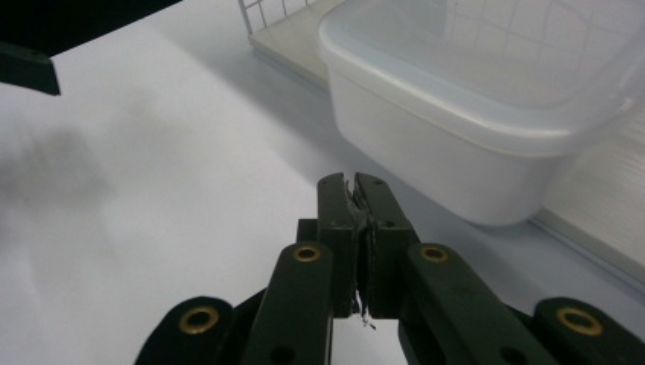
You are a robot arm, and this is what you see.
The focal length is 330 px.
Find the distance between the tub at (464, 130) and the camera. 11.7 centimetres
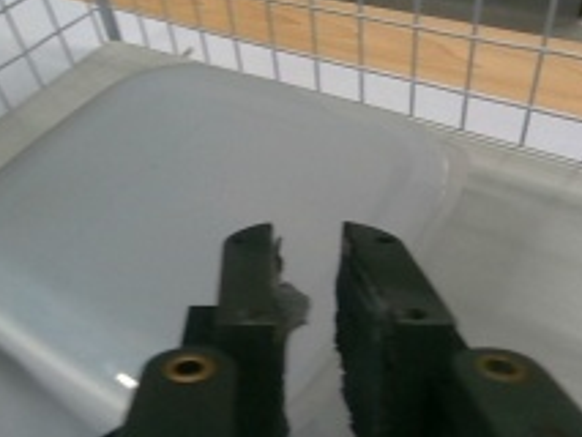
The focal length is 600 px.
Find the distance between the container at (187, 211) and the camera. 16.6 centimetres
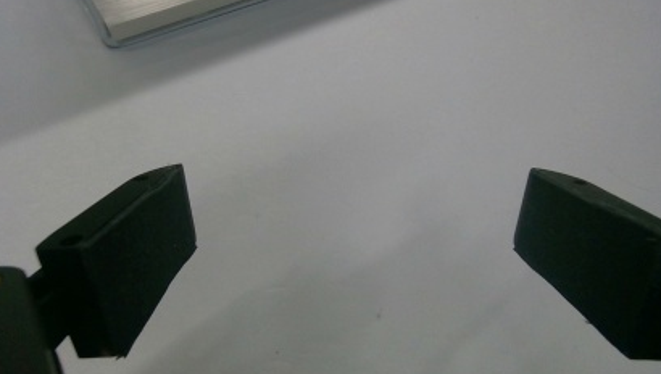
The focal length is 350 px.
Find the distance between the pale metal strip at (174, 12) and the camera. 21.1 centimetres
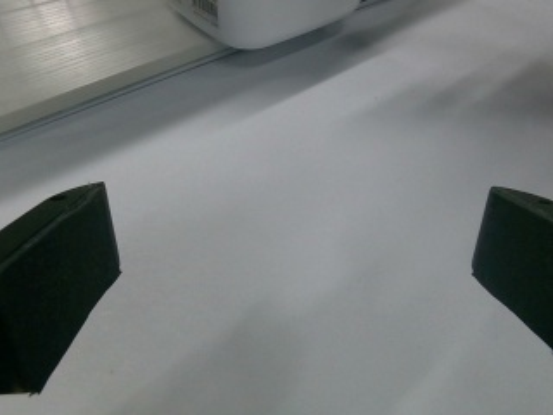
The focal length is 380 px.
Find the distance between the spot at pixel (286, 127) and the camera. 21.4 centimetres
